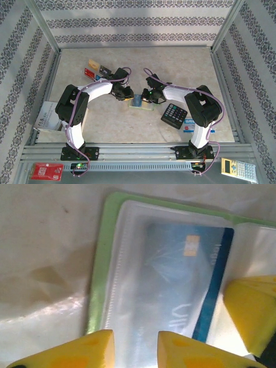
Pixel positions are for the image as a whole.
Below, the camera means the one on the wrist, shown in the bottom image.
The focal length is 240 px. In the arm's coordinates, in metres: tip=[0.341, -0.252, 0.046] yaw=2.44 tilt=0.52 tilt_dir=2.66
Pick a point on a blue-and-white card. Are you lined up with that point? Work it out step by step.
Blue-and-white card: pixel (180, 272)
Going straight down, the gripper lands at: (111, 311)
Offset right in the picture ~ 0.037 m
Offset up in the picture ~ 0.015 m
Picture right, in the arm's axes = (cos(yaw), sin(yaw)) = (cos(2.44), sin(2.44)) = (-0.764, 0.645)
Picture up, in the arm's axes = (-sin(yaw), cos(yaw)) = (-0.645, -0.764)
Move = offset right * picture right + offset up * picture up = 0.037 * (-0.764, 0.645) + 0.015 * (-0.645, -0.764) = (-0.038, 0.012) m
Goal = tip + move = (0.341, -0.252) + (-0.038, 0.012) = (0.303, -0.240) m
Distance to move = sqrt((-0.038)**2 + 0.012**2) = 0.040 m
Lined up (within 0.02 m)? 0.040 >= 0.02, so no
